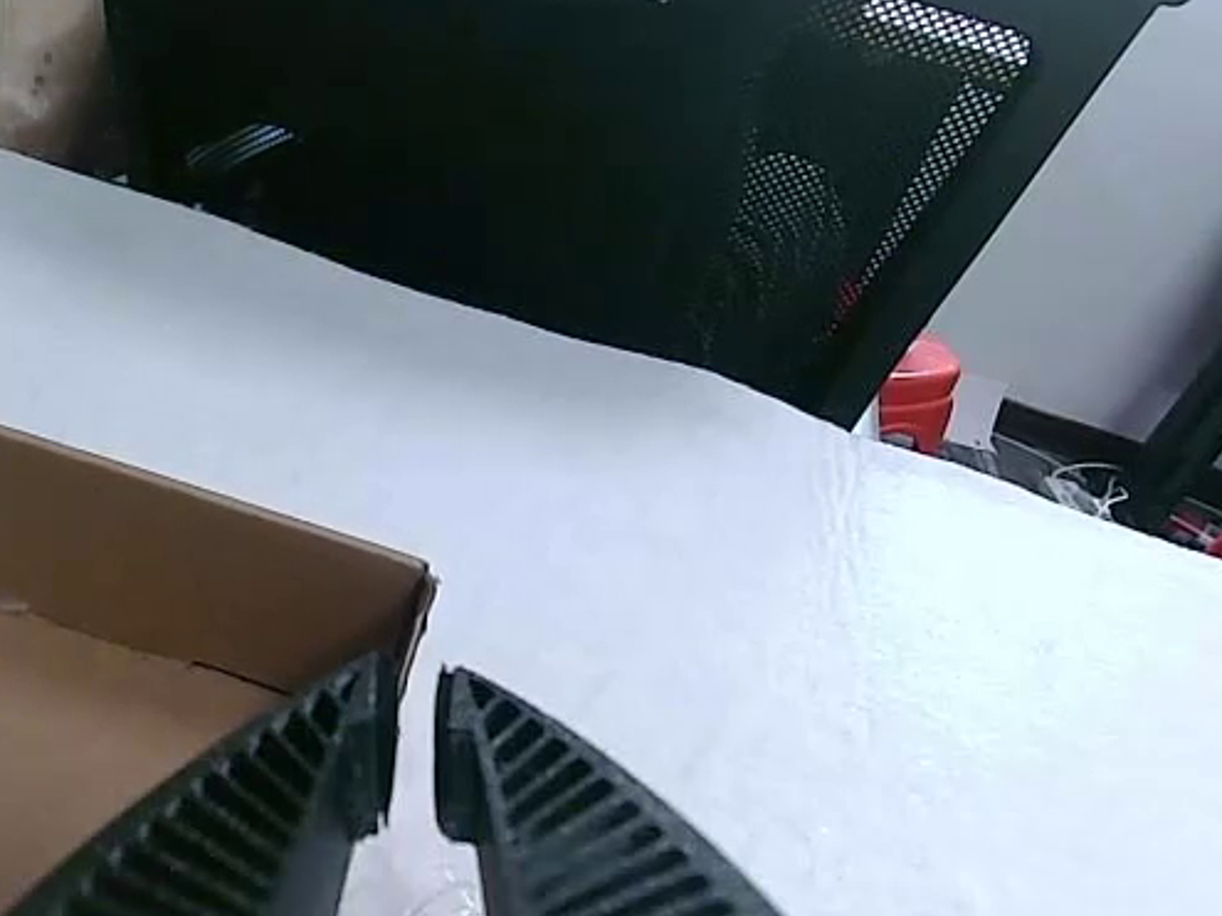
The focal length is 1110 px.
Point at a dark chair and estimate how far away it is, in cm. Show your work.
Position in the image: (648, 151)
Edges: (134, 176), (1033, 176)
Apparent span = 1033 - 134 = 899 px
True span: about 48.9 cm
Distance from the camera = focal length * true span / apparent span = 1110 * 48.9 / 899 = 60.4 cm
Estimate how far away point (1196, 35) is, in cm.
195.8
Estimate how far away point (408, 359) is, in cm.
41.8
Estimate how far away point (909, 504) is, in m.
0.425
